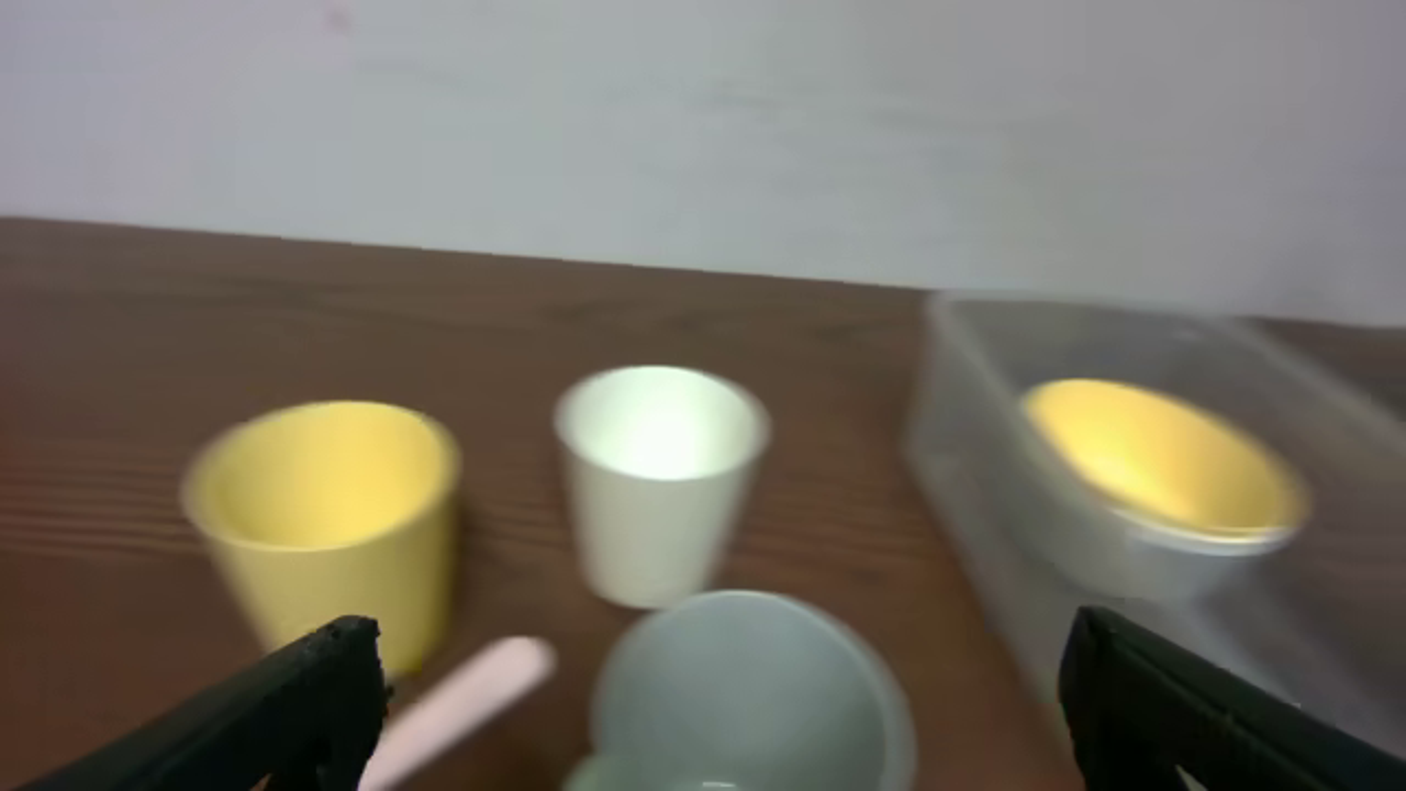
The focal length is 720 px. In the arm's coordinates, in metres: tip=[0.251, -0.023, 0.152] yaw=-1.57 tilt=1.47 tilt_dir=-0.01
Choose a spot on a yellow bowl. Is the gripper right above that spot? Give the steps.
Yellow bowl: at (1154, 451)
Where the gripper would land: below the image
Gap right in the image ≈ 0.260 m
Gap up in the image ≈ 0.249 m
Image right, in the arm's axes = (cos(yaw), sin(yaw)) = (cos(-1.57), sin(-1.57)) = (0.001, -1.000)
Image up, in the arm's axes = (-sin(yaw), cos(yaw)) = (1.000, 0.001)
Move = gap right · image right + gap up · image up = 0.260 · (0.001, -1.000) + 0.249 · (1.000, 0.001) = (0.249, -0.260) m
Target = tip + move = (0.251, -0.023) + (0.249, -0.260) = (0.500, -0.283) m
Distance to move = √(0.249² + (-0.260)²) = 0.360 m
Lined up (within 0.02 m)? 0.360 ≥ 0.02, so no
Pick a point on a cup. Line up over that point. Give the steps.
Cup: at (662, 427)
Where the gripper would land: below the image
Gap right in the image ≈ -0.006 m
Gap up in the image ≈ 0.198 m
Image right, in the arm's axes = (cos(yaw), sin(yaw)) = (cos(-1.57), sin(-1.57)) = (0.001, -1.000)
Image up, in the arm's axes = (-sin(yaw), cos(yaw)) = (1.000, 0.001)
Move = gap right · image right + gap up · image up = -0.006 · (0.001, -1.000) + 0.198 · (1.000, 0.001) = (0.198, 0.006) m
Target = tip + move = (0.251, -0.023) + (0.198, 0.006) = (0.449, -0.017) m
Distance to move = √(0.198² + 0.006²) = 0.198 m
Lined up to begin with (within 0.02 m)? 0.198 ≥ 0.02, so no
